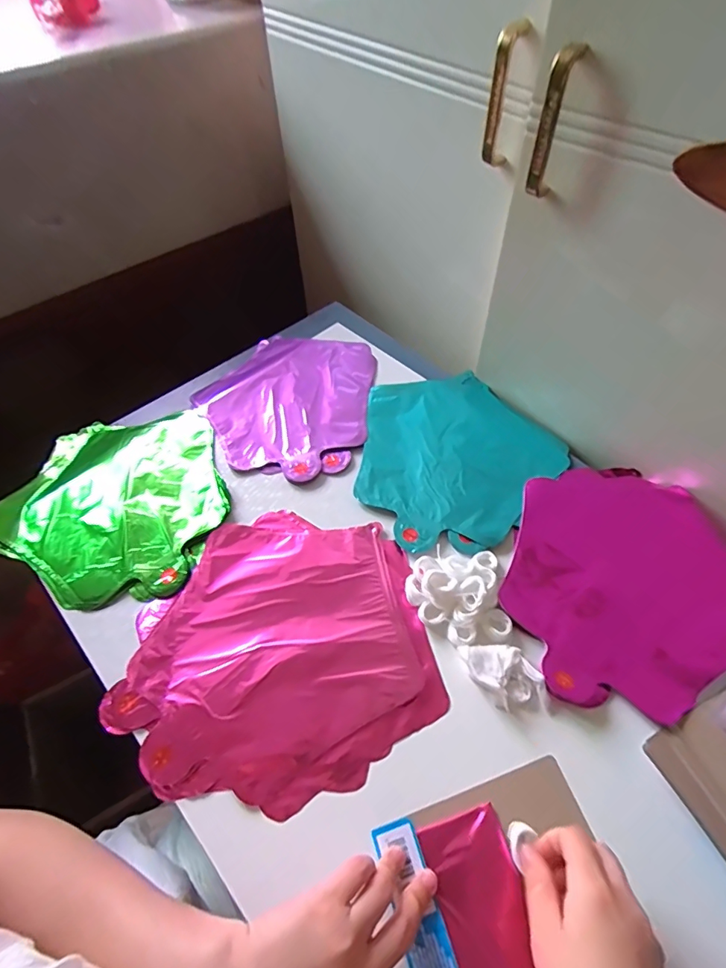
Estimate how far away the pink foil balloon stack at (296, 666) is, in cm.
42.1
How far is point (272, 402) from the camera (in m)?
0.592
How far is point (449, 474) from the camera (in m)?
0.537
